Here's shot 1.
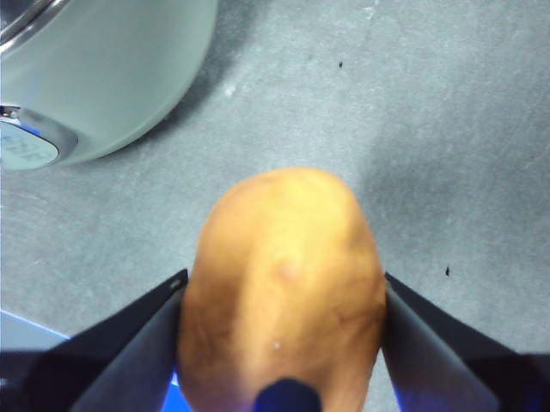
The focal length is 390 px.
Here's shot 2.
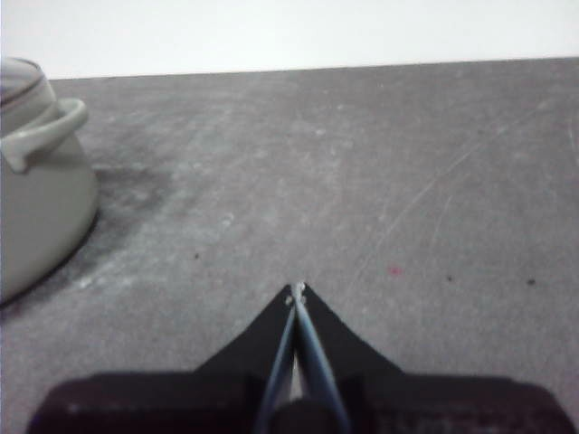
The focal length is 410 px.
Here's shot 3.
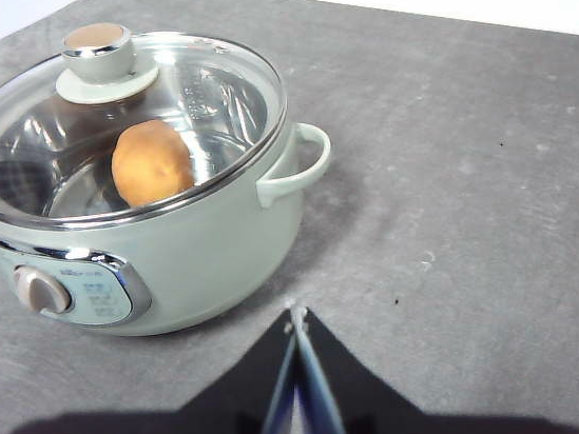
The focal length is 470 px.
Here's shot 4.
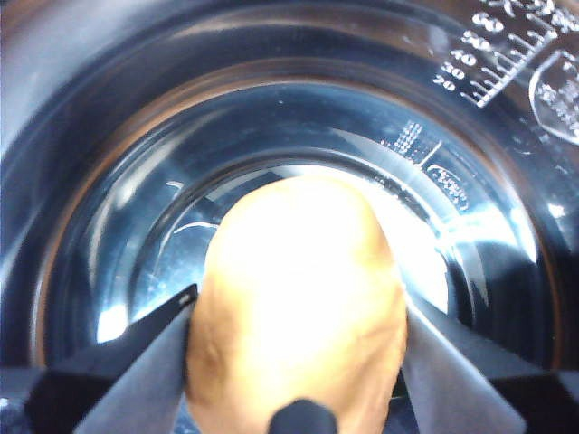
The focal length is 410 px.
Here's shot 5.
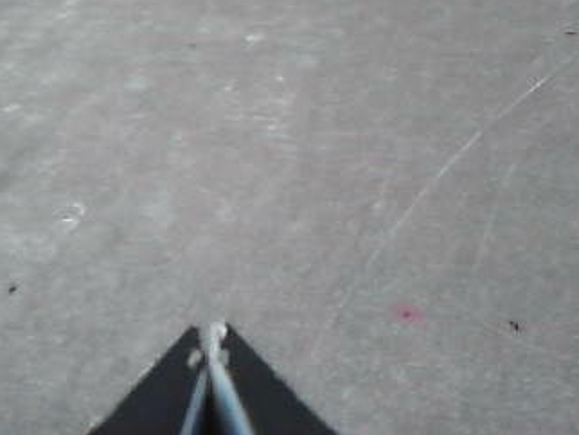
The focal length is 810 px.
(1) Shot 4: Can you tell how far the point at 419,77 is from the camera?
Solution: 122 millimeters.
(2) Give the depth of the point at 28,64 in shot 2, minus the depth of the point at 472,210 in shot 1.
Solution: 88 millimeters.
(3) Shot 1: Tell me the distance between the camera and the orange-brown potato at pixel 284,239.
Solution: 93 millimeters.
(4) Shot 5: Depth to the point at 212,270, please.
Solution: 331 millimeters.
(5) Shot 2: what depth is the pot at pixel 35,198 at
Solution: 291 millimeters.
